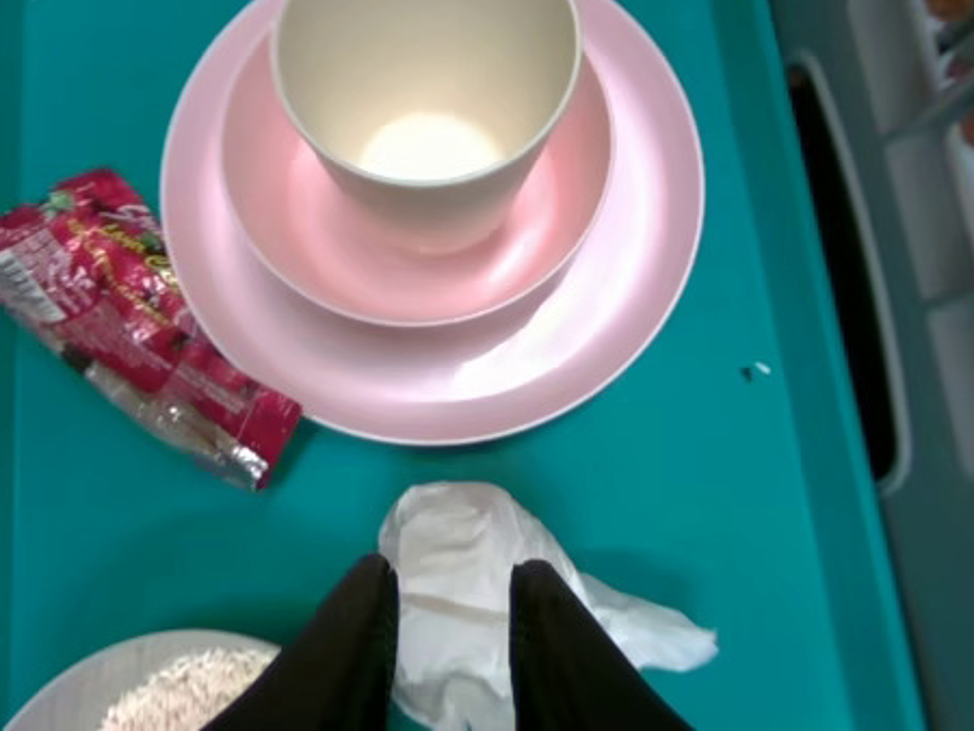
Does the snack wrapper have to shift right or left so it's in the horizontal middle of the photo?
right

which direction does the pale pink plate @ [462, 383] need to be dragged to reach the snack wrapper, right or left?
left

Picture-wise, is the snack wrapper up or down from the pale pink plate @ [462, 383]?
up

